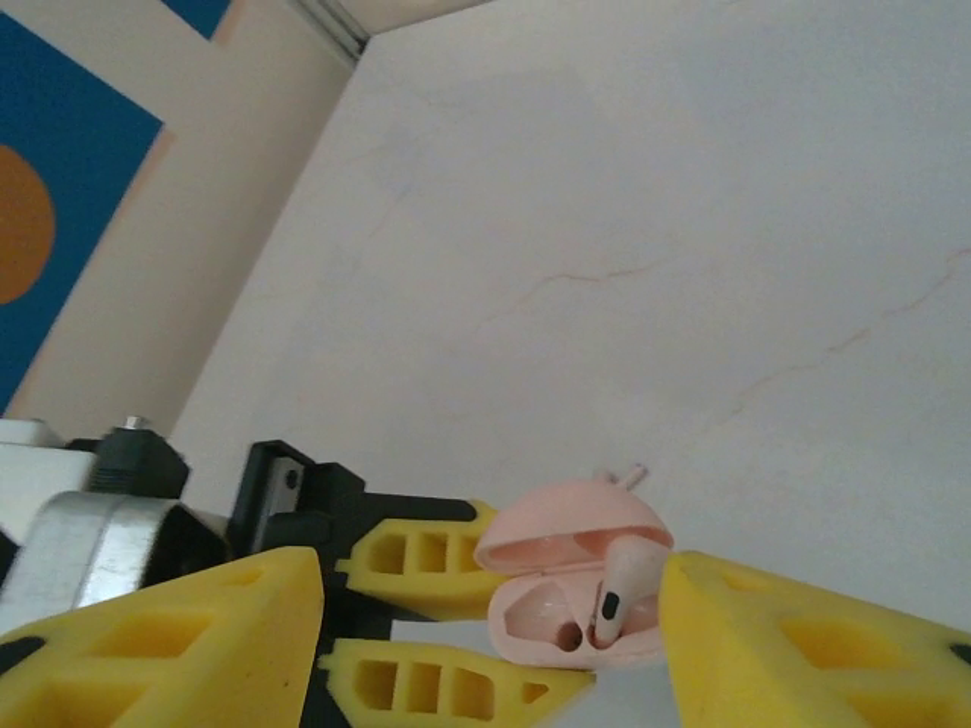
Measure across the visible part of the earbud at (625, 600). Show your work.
Actual span ≈ 2.3 cm
Edge pixels: (616, 639), (640, 536)
Span in pixels = √((640 − 616)² + (639 − 536)²) = 106 px
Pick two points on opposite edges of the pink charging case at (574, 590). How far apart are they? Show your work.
Actual span ≈ 4.2 cm
Edge pixels: (574, 481), (574, 668)
Span in pixels = 668 − 481 = 187 px
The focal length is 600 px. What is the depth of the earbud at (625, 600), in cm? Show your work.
Distance from the camera = focal length × actual span ÷ span in pixels = 600 × 2.3 ÷ 106 = 13.0 cm
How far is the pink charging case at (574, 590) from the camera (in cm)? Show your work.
Distance from the camera = focal length × actual span ÷ span in pixels = 600 × 4.2 ÷ 187 = 13.5 cm
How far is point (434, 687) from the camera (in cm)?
14.4
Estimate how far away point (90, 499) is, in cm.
11.0
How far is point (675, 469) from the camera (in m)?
0.309
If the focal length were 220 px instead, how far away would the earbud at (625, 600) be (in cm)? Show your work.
Distance from the camera = focal length × actual span ÷ span in pixels = 220 × 2.3 ÷ 106 = 4.8 cm
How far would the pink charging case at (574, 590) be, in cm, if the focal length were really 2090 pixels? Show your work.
Distance from the camera = focal length × actual span ÷ span in pixels = 2090 × 4.2 ÷ 187 = 46.9 cm
